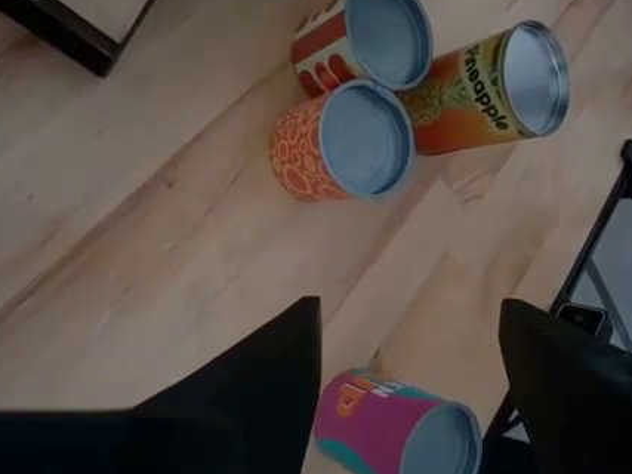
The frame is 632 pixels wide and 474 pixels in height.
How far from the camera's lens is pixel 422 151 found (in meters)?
0.344

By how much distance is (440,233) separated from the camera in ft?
1.200

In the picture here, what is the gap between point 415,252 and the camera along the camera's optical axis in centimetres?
35.3

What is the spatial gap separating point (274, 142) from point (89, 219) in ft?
0.344

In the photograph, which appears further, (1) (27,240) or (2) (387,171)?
(2) (387,171)

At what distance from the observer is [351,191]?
0.250 meters

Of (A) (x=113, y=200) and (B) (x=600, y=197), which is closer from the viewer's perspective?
(A) (x=113, y=200)

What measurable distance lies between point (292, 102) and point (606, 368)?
10.20 inches

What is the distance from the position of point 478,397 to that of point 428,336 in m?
0.086

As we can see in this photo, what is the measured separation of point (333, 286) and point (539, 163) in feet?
0.832

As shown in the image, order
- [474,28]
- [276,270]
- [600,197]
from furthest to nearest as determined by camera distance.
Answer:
[600,197], [474,28], [276,270]

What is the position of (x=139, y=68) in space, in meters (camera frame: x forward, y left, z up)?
(0.252, 0.087, 0.084)

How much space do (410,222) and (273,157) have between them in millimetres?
119

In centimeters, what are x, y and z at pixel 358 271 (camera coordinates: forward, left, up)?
(32.6, -3.0, -2.4)

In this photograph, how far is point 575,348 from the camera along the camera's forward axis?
0.073m

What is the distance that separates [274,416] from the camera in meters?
0.071

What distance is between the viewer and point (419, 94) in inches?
12.30

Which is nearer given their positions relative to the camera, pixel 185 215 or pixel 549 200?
pixel 185 215

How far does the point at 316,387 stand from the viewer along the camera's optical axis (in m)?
0.099

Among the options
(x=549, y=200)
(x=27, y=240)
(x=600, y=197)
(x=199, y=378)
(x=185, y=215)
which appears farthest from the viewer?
(x=600, y=197)

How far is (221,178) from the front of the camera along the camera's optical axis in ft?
0.902

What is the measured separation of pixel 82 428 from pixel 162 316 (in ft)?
0.767

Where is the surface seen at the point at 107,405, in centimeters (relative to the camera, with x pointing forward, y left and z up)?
(24.8, 10.2, -8.3)
